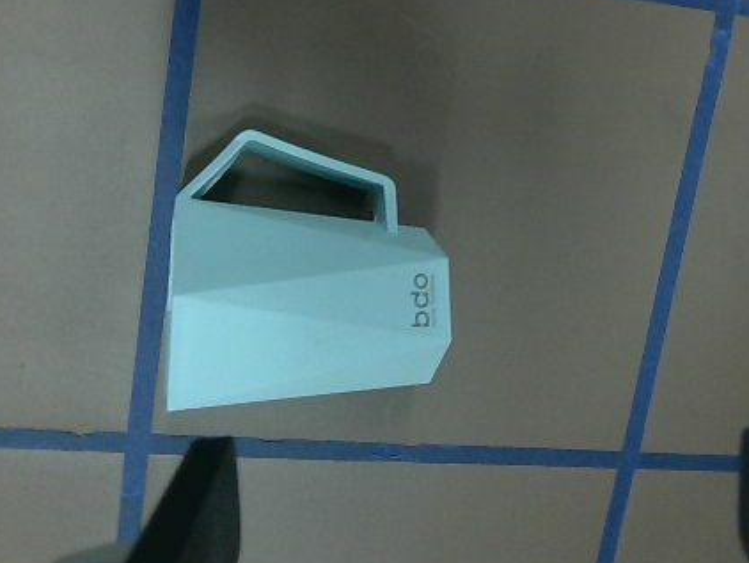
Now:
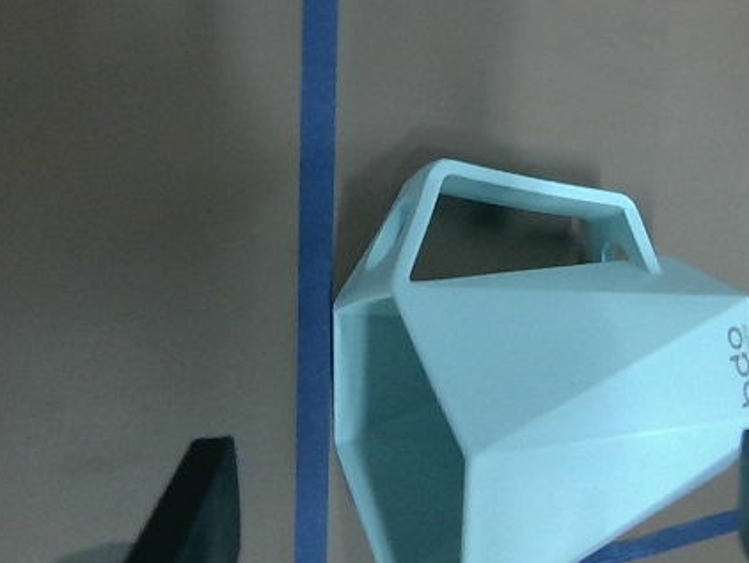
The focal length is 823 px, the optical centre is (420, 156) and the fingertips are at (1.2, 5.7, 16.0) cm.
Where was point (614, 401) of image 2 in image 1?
[299, 294]
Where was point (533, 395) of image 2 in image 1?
[239, 275]
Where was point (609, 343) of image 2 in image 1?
[312, 261]
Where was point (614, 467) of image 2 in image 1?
[296, 336]
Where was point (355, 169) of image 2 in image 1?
[201, 127]
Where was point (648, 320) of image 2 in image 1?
[344, 253]
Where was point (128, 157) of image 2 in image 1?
[49, 96]
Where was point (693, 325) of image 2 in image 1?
[383, 264]
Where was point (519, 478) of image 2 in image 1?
[217, 321]
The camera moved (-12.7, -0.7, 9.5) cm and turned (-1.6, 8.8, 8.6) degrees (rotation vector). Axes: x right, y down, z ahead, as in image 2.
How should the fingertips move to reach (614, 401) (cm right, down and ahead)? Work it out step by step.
Match in image 1: (299, 294)
Lens distortion: small
Without the rotation = (299, 294) rotated by (1.6, -8.8, -8.6) degrees = (188, 301)
Shift in x = 188 − 614 = -426 px
Pixels from centre = 188 − 420 = -232 px
Depth = (focal length × move right − pixels from centre × move ahead) / shift = (823 × (-12.7) − (-232) × 9.5) / (-426) = (-10452.1 − (-2204)) / (-426) = -8248.1 / (-426) = 19.4 cm
Right of the camera = (x − centre x) × depth / focal length = (614 − 420) × 19.4 / 823 = 4.6 cm
Down from the camera = (y − centre y) × depth / focal length = (401 − 156) × 19.4 / 823 = 5.8 cm
From the fingertips = (right, down, depth) − fingertips = (4.6, 5.8, 19.4) − (1.2, 5.7, 16.0) = (3.4, 0.1, 3.4) cm
Between the fingers? no
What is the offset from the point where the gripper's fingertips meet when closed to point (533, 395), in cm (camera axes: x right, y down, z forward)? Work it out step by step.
Match in image 1: (239, 275)
Lens distortion: small
Without the rotation = (239, 275) rotated by (1.6, -8.8, -8.6) degrees = (122, 293)
Shift in x = 122 − 533 = -411 px
Pixels from centre = 122 − 420 = -298 px
Depth = (focal length × move right − pixels from centre × move ahead) / shift = (823 × (-12.7) − (-298) × 9.5) / (-411) = (-10452.1 − (-2831)) / (-411) = -7621.1 / (-411) = 18.5 cm
Right of the camera = (x − centre x) × depth / focal length = (533 − 420) × 18.5 / 823 = 2.5 cm
Down from the camera = (y − centre y) × depth / focal length = (395 − 156) × 18.5 / 823 = 5.4 cm
From the fingertips = (right, down, depth) − fingertips = (2.5, 5.4, 18.5) − (1.2, 5.7, 16.0) = (1.3, -0.3, 2.5) cm
Between the fingers? no
